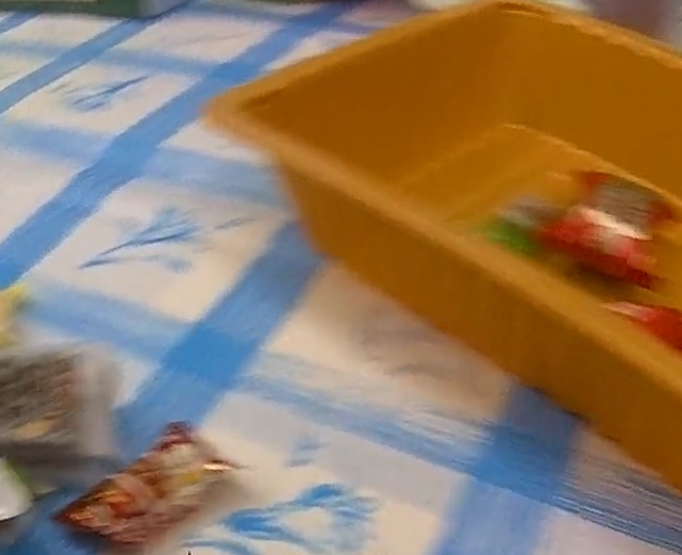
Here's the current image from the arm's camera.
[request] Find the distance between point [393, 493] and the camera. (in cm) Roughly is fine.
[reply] 24 centimeters.
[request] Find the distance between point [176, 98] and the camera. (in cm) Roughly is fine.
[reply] 45 centimeters.
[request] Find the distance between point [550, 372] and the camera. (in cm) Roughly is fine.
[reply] 26 centimeters.
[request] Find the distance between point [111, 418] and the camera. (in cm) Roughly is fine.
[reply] 26 centimeters.
